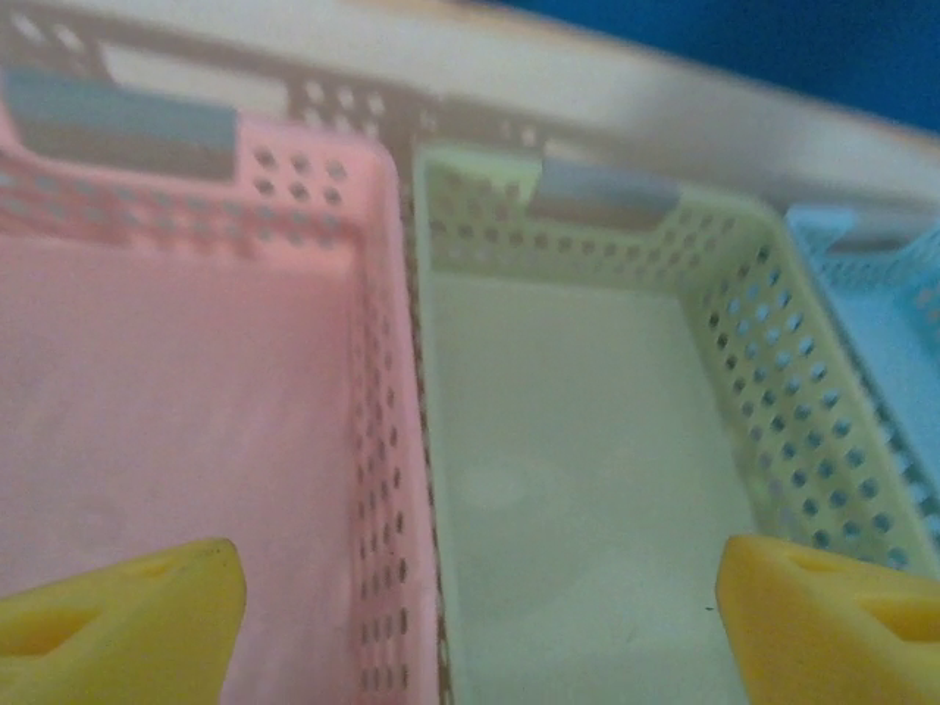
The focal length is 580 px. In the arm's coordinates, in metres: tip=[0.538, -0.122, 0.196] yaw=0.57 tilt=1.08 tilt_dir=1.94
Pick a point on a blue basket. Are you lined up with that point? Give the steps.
Blue basket: pixel (873, 263)
Going straight down, the gripper lands at: (338, 667)
Error right in the image ≈ 0.320 m
Error up in the image ≈ 0.242 m
Image right, in the arm's axes = (cos(yaw), sin(yaw)) = (cos(0.57), sin(0.57)) = (0.842, 0.540)
Image up, in the arm's axes = (-sin(yaw), cos(yaw)) = (-0.540, 0.842)
Move = error right × image right + error up × image up = 0.320 × (0.842, 0.540) + 0.242 × (-0.540, 0.842) = (0.139, 0.377) m
Goal = tip + move = (0.538, -0.122) + (0.139, 0.377) = (0.677, 0.255) m
Length of the move = √(0.139² + 0.377²) = 0.402 m
Lined up (within 0.02 m)? 0.402 ≥ 0.02, so no
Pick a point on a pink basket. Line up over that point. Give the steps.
Pink basket: pixel (207, 360)
Going straight down, the gripper lands at: (338, 667)
Error right in the image ≈ -0.074 m
Error up in the image ≈ 0.120 m
Image right, in the arm's axes = (cos(yaw), sin(yaw)) = (cos(0.57), sin(0.57)) = (0.842, 0.540)
Image up, in the arm's axes = (-sin(yaw), cos(yaw)) = (-0.540, 0.842)
Move = error right × image right + error up × image up = -0.074 × (0.842, 0.540) + 0.120 × (-0.540, 0.842) = (-0.127, 0.061) m
Goal = tip + move = (0.538, -0.122) + (-0.127, 0.061) = (0.411, -0.061) m
Length of the move = √((-0.127)² + 0.061²) = 0.141 m
Lined up to begin with (within 0.02 m)? 0.141 ≥ 0.02, so no
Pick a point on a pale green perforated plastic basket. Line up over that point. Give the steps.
Pale green perforated plastic basket: pixel (644, 397)
Going straight down, the gripper lands at: (338, 667)
Error right in the image ≈ 0.155 m
Error up in the image ≈ 0.140 m
Image right, in the arm's axes = (cos(yaw), sin(yaw)) = (cos(0.57), sin(0.57)) = (0.842, 0.540)
Image up, in the arm's axes = (-sin(yaw), cos(yaw)) = (-0.540, 0.842)
Move = error right × image right + error up × image up = 0.155 × (0.842, 0.540) + 0.140 × (-0.540, 0.842) = (0.055, 0.202) m
Goal = tip + move = (0.538, -0.122) + (0.055, 0.202) = (0.593, 0.080) m
Length of the move = √(0.055² + 0.202²) = 0.209 m
Lined up to begin with (within 0.02 m)? 0.209 ≥ 0.02, so no
